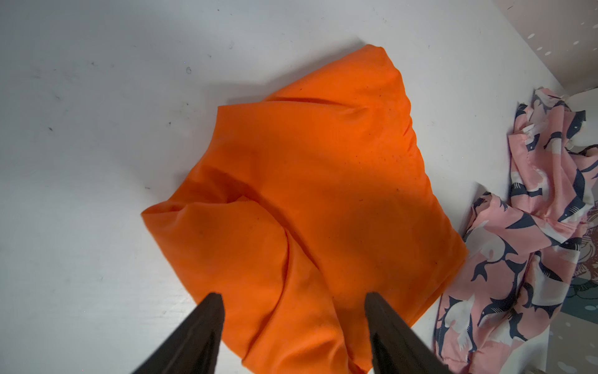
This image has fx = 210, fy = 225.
- I need the approach-axis distance from the fingertips to the point at (316, 180).
- 13.5 cm from the fingertips.
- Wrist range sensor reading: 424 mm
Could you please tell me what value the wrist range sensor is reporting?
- The wrist range sensor is reporting 424 mm.
- How far left/right must the TCP travel to sit in line with the point at (316, 180)?
- Roughly 2.2 cm right for the point at (316, 180).
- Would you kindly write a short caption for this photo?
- Folded orange fabric beside a pink patterned cloth on a pale surface.
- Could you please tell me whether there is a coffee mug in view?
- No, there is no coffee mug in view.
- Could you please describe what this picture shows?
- A bright orange piece of fabric lies partly folded on a pale surface, with a pink patterned cloth to its right and two dark gripper fingers at the bottom edge.
